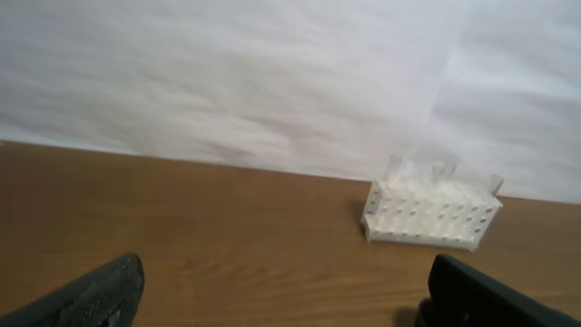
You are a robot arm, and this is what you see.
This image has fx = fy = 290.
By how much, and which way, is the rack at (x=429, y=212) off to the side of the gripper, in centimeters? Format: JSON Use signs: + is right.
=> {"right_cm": 20.7}
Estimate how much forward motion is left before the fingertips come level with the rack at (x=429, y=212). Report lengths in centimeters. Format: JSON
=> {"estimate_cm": 29.4}
